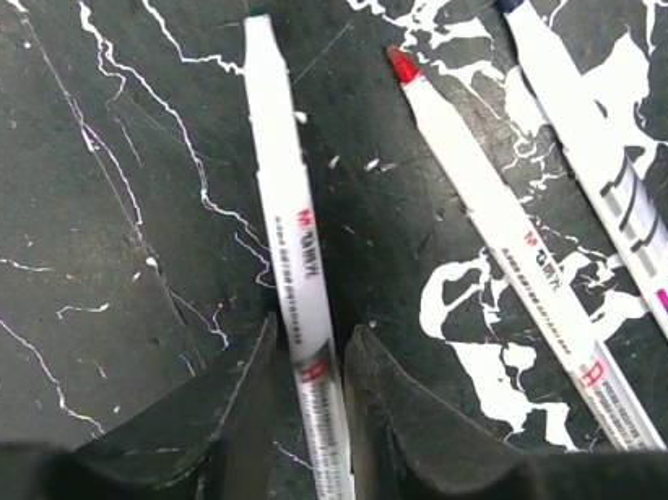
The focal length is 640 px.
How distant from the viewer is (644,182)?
133mm

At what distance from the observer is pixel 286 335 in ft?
0.472

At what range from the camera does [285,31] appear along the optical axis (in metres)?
0.121

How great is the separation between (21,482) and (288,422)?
0.133 metres

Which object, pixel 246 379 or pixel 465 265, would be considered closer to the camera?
pixel 246 379

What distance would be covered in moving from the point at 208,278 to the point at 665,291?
0.321 feet

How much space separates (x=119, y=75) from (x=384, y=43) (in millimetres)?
53

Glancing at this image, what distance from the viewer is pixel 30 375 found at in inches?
6.19

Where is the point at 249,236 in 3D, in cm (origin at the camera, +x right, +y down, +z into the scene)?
(-1.9, -0.3, 14.0)

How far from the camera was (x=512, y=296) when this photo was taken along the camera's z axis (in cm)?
14.5

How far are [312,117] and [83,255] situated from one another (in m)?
0.061

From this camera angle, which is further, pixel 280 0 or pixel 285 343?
pixel 285 343

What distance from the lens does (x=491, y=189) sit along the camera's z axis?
128mm

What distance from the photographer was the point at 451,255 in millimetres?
141

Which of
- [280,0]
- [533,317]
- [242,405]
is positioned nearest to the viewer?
[242,405]

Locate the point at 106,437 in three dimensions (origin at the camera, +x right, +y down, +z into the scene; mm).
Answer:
(-29, 24, 80)

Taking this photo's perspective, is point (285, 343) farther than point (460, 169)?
Yes

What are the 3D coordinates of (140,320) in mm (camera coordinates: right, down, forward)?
(-46, 17, 150)

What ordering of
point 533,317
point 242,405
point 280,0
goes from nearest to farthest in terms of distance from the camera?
1. point 242,405
2. point 280,0
3. point 533,317

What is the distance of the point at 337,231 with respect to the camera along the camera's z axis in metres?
0.139

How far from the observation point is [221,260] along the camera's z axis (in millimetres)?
142

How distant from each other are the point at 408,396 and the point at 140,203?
74 millimetres

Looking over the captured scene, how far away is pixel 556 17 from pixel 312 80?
0.155ft
